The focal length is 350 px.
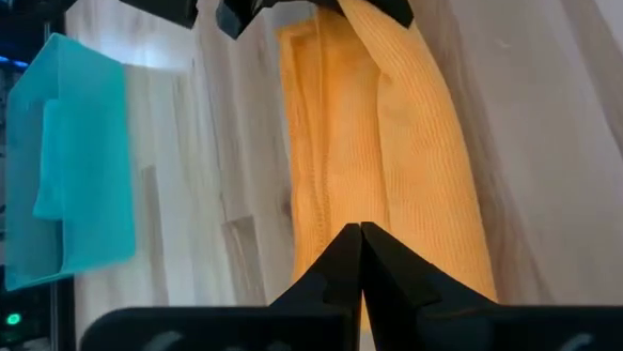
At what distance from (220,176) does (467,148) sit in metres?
0.199

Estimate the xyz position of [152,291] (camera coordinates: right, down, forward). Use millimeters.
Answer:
(-157, 115, 346)

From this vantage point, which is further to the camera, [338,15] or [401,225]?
[338,15]

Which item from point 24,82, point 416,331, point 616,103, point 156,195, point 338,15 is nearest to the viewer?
point 416,331

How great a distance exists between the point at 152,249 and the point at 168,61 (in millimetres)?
194

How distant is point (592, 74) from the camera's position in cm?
14.7

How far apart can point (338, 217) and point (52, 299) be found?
18.53 inches

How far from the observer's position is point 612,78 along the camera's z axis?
14.3cm

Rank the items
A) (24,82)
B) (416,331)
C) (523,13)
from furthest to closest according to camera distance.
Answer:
(24,82), (523,13), (416,331)

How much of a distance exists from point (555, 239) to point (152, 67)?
1.297 ft

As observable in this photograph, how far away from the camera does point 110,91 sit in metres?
0.403

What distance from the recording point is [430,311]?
0.178 feet

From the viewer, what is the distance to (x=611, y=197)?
0.139 metres

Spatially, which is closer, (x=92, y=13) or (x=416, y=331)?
(x=416, y=331)

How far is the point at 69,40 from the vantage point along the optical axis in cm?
38.1

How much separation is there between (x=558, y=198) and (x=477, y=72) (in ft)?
0.243

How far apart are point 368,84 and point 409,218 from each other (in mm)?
88

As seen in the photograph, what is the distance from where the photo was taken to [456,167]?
0.509 feet

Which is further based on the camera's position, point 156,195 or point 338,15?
point 156,195

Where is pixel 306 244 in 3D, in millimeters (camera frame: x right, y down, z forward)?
(-3, 43, 216)

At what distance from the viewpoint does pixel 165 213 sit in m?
0.343

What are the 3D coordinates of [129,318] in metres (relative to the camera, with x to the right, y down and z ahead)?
(-0.019, 0.015, 0.036)

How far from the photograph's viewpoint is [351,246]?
0.279 feet
